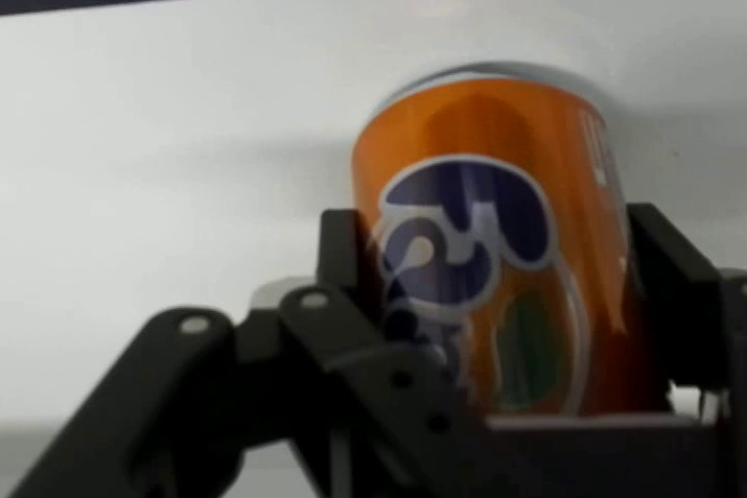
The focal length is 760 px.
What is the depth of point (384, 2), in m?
0.150
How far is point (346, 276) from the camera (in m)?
0.137
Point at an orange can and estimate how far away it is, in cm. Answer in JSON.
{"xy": [483, 122], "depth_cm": 14.9}
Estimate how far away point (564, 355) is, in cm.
12.6
